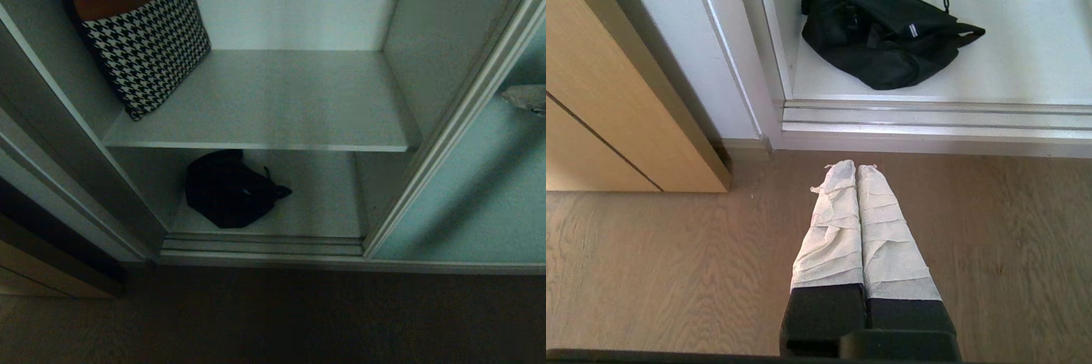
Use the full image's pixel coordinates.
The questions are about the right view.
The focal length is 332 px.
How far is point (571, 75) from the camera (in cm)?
41.9
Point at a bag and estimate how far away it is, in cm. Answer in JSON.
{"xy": [886, 41], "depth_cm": 74.2}
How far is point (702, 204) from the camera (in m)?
0.789
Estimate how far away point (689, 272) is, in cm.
72.7
